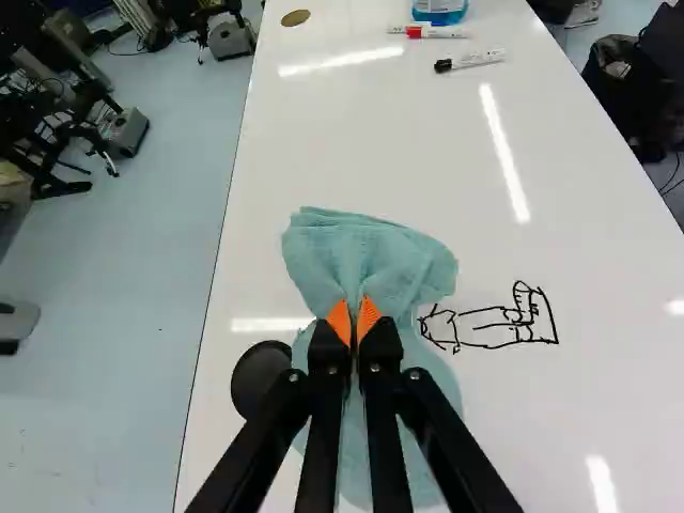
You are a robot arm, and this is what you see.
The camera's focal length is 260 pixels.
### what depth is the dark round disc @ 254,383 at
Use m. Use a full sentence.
The depth of the dark round disc @ 254,383 is 0.282 metres.

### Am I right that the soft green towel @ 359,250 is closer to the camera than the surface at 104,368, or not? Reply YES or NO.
YES

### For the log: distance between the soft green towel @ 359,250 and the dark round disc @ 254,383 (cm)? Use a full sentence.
A string stretched from the soft green towel @ 359,250 to the dark round disc @ 254,383 would measure 20.0 centimetres.

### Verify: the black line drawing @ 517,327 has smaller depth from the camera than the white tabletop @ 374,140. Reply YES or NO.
YES

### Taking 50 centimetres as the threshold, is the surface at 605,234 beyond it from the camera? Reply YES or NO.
NO

